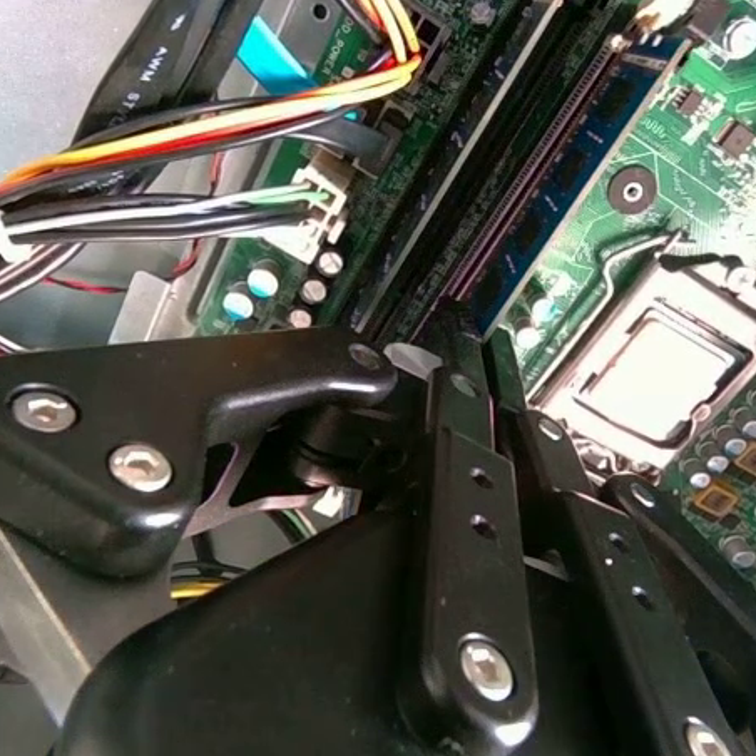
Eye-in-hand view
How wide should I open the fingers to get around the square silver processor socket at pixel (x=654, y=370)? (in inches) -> 2.2 inches
